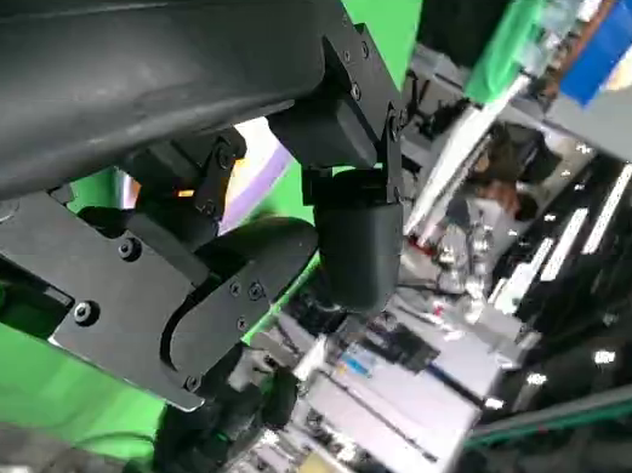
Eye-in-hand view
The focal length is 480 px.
Q: camera-to-spot at (x=533, y=312) minus camera-to-spot at (x=414, y=364)? (in m)
A: About 2.14 meters.
Q: How far back from the lens is the spot at (x=531, y=191)? (in m)
A: About 3.19 meters.
Q: how far away is the spot at (x=414, y=364) from the spot at (x=575, y=221)
(in m)
A: About 3.51 meters.
Q: Depth of the spot at (x=578, y=118) from the viewer? (in m)
A: About 1.25 meters.
Q: Find the distance between the spot at (x=517, y=346) and the camera. (in m)
A: About 3.03 meters.
Q: Give the depth of the spot at (x=575, y=221) relative to the camera. (in m)
A: About 5.58 meters.
